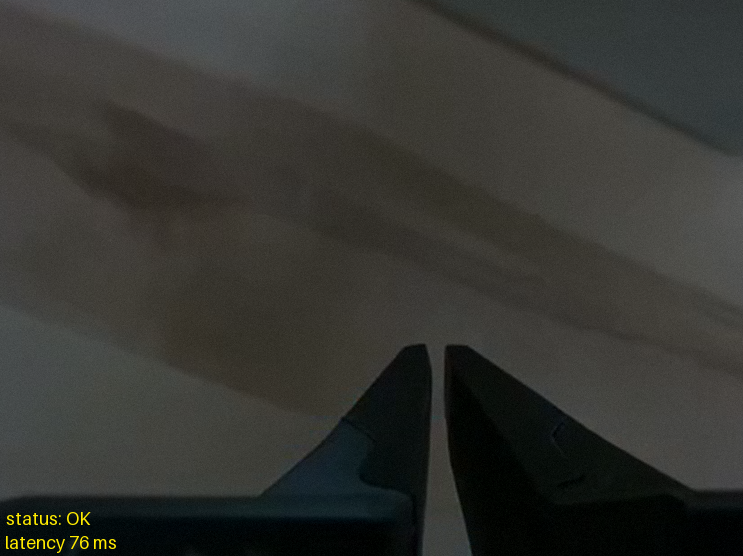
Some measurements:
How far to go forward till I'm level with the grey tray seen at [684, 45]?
15 mm
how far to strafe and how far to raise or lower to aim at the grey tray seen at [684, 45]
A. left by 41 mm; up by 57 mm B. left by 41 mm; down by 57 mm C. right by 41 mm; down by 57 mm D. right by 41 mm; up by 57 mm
D. right by 41 mm; up by 57 mm
